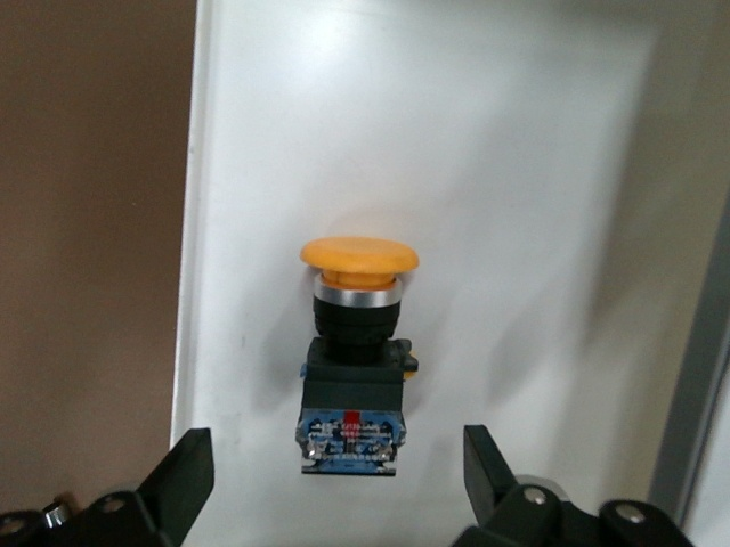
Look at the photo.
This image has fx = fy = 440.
1. In the image from the wrist camera, what shift lines the gripper up on the yellow button (cm)? No need to be exact. Use signs: + is right and up.
[+1, +7]
